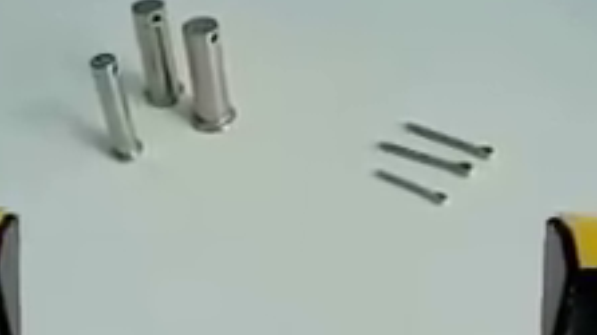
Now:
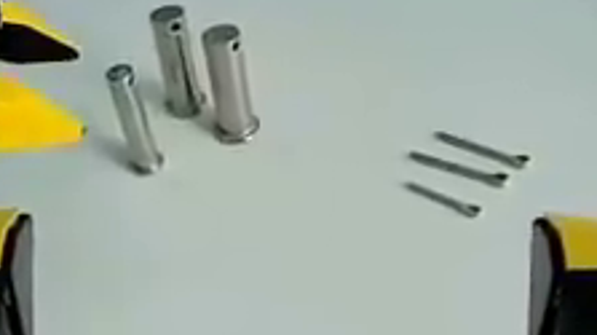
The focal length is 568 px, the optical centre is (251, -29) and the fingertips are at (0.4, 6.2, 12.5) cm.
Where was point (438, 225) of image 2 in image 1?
[408, 214]
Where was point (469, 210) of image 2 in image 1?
[436, 197]
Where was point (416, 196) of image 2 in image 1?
[386, 184]
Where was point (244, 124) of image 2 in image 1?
[221, 113]
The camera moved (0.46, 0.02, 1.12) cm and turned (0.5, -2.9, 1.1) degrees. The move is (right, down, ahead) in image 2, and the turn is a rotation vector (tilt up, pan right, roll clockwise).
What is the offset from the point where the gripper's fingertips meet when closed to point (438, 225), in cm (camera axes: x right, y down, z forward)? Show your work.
In image 1: (408, 214)
Lens distortion: too large to triangulate
Estimated depth ≈ 23.3 cm
Right of the camera ≈ 8.6 cm
Down from the camera ≈ 11.7 cm
Offset = (right, down, depth) - fingertips = (8.6, 11.7, 23.3) - (0.4, 6.2, 12.5) = (8.2, 5.5, 10.8) cm
Between the fingers? no
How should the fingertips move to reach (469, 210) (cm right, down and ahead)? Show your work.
In image 1: (436, 197)
Lens distortion: too large to triangulate
Estimated depth ≈ 23.7 cm
Right of the camera ≈ 10.3 cm
Down from the camera ≈ 11.2 cm
Offset = (right, down, depth) - fingertips = (10.3, 11.2, 23.7) - (0.4, 6.2, 12.5) = (9.9, 5.0, 11.2) cm
Between the fingers? no
